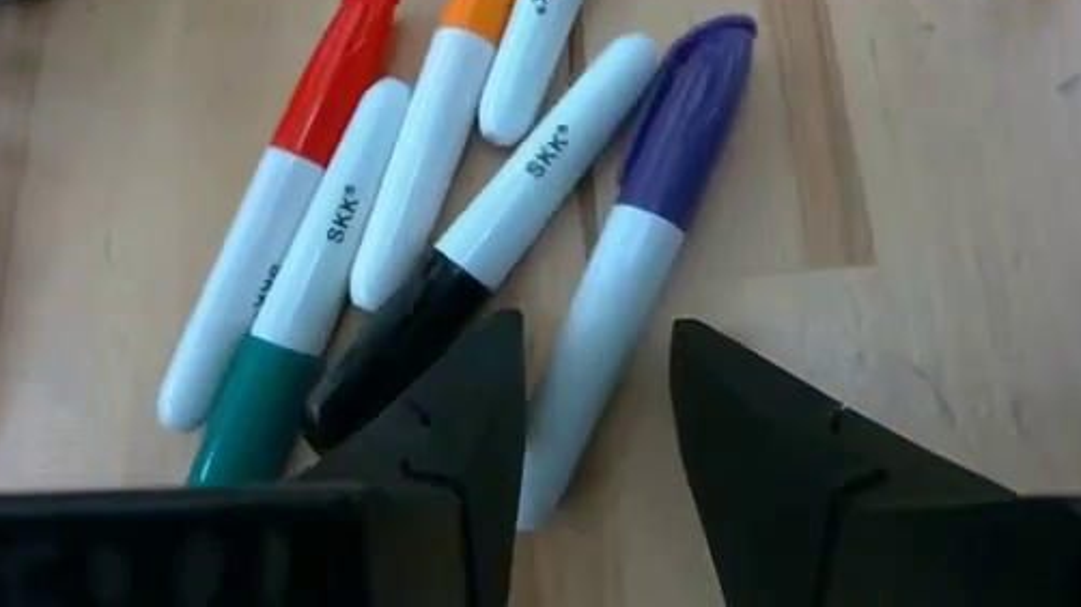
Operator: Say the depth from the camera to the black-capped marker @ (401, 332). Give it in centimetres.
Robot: ~11.0 centimeters
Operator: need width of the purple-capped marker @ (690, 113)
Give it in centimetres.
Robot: ~1.1 centimeters
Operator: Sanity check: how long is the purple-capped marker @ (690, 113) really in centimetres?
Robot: ~8.6 centimeters
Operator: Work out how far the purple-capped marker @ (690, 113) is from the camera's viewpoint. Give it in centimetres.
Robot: ~10.9 centimeters
